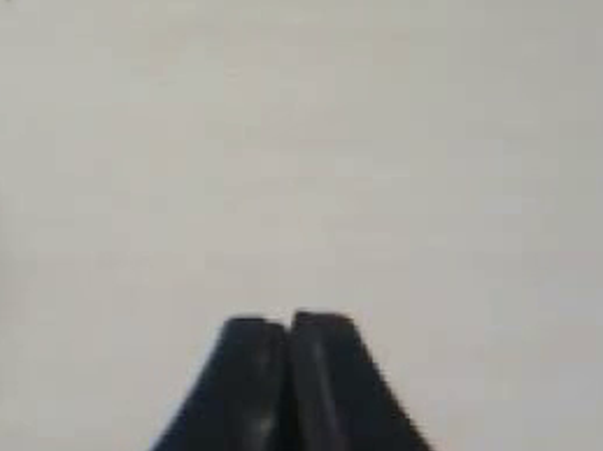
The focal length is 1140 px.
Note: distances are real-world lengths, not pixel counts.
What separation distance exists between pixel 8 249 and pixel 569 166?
21.0 centimetres

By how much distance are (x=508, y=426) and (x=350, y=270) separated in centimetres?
7.6

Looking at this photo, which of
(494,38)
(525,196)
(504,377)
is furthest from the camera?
(494,38)

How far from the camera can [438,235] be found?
15.99 inches

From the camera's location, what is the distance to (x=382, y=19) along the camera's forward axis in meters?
0.514

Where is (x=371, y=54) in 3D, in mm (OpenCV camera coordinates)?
(30, -74, 492)

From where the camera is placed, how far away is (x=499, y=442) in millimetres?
341

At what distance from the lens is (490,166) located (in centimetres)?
43.8

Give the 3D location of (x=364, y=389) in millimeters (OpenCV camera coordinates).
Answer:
(5, 14, 101)

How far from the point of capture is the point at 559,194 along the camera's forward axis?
0.427 metres

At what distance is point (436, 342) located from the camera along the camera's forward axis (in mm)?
369

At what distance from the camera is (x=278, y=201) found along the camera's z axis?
0.415 meters

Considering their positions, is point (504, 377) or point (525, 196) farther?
point (525, 196)

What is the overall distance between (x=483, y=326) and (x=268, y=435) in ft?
0.948

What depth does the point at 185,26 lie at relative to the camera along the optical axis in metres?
0.501

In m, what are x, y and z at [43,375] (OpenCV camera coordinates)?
(-0.077, 0.044, 0.350)

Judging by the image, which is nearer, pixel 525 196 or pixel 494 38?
pixel 525 196

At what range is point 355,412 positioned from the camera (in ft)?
0.316

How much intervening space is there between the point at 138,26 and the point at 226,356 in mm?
410

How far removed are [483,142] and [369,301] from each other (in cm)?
10.0

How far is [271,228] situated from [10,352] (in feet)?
0.325

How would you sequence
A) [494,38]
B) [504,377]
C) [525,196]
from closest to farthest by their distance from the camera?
[504,377] < [525,196] < [494,38]
